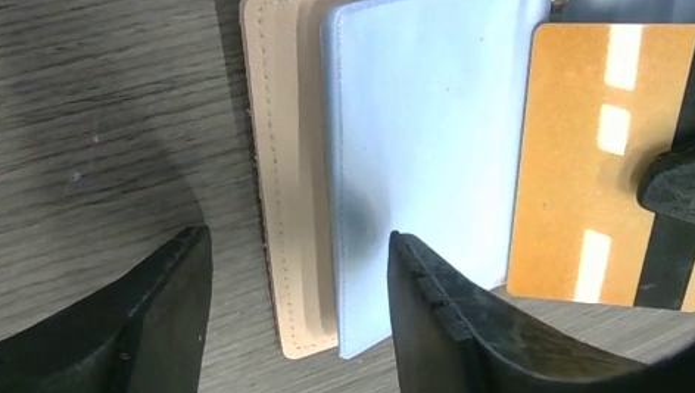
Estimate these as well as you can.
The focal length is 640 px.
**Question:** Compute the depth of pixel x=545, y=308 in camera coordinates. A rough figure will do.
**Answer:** 9 inches

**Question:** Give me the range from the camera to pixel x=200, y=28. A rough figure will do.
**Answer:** 5 inches

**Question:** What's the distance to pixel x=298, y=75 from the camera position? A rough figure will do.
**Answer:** 5 inches

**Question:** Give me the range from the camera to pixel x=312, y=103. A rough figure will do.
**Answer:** 6 inches

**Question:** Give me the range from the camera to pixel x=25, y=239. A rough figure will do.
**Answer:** 5 inches

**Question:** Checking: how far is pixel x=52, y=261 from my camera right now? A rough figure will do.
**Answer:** 5 inches

